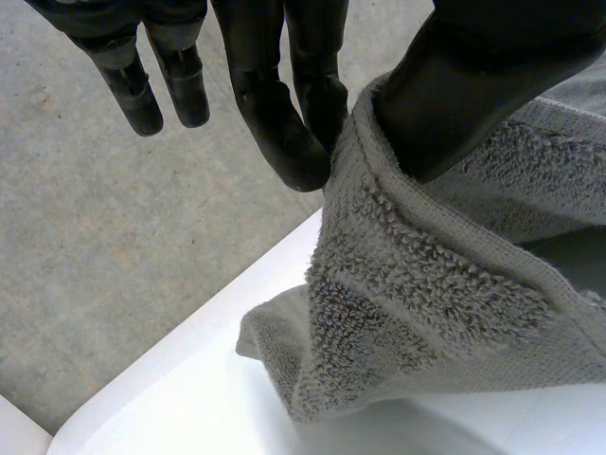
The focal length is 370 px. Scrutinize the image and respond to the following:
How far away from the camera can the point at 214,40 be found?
64.0 cm

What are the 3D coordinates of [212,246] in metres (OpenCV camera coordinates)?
(-0.164, 0.029, 0.668)

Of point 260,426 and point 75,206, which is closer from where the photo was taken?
point 260,426

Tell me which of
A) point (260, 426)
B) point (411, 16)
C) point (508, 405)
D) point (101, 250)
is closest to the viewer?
point (508, 405)

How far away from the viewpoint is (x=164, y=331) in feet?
2.119

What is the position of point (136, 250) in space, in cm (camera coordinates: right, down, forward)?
(-28.0, 3.4, 62.0)

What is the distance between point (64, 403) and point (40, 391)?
0.135ft

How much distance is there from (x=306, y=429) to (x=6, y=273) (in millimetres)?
540

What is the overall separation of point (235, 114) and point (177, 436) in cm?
51.1

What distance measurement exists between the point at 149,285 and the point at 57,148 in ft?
0.843

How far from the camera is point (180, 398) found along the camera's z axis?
0.413 m

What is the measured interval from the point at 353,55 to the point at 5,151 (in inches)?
24.47

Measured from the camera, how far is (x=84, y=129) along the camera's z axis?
0.576 meters

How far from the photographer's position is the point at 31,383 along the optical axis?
22.71 inches

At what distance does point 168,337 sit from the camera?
62.7cm

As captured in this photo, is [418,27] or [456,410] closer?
[456,410]

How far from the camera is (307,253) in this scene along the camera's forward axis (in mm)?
570

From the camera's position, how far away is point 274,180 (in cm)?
70.2

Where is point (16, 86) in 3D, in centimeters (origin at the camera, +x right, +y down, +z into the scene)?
(-42.0, -21.0, 53.8)

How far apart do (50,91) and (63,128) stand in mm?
56

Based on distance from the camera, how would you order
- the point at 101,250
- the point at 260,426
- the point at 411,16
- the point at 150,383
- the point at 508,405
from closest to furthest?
the point at 508,405 < the point at 260,426 < the point at 150,383 < the point at 101,250 < the point at 411,16

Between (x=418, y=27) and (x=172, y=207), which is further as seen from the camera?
(x=418, y=27)

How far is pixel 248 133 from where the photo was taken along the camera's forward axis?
67.6 centimetres
